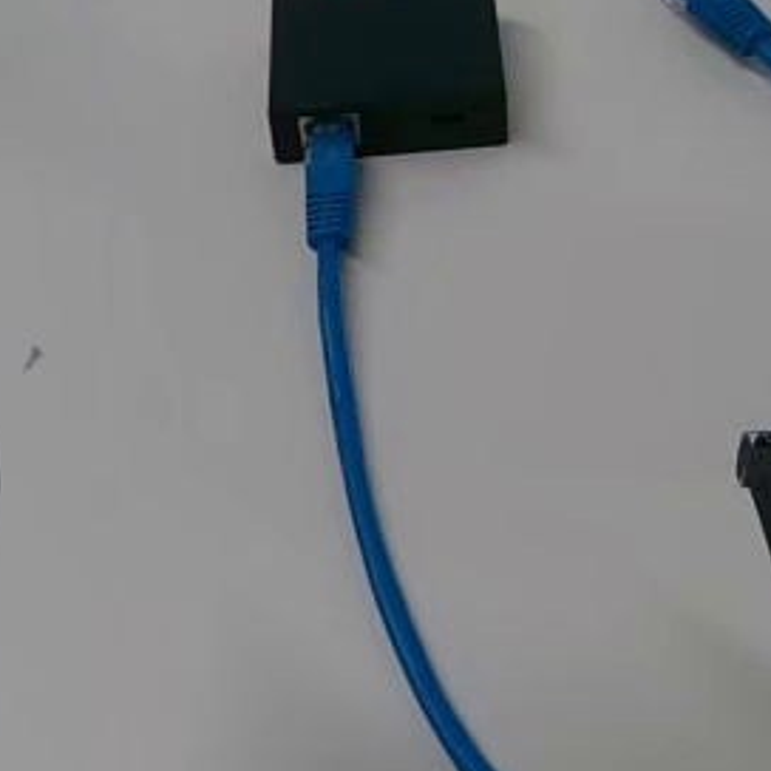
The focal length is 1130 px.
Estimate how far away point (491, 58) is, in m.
0.250
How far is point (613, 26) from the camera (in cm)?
27.1
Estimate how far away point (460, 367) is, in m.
0.224
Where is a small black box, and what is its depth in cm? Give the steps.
Pixel: (395, 49)
Opposite edges: (271, 76), (500, 53)
Apparent span = √((500 - 271)² + (76 - 53)²) = 230 px
Actual span ≈ 5.1 cm
Distance = focal length × actual span / apparent span = 1130 × 5.1 / 230 = 25.1 cm
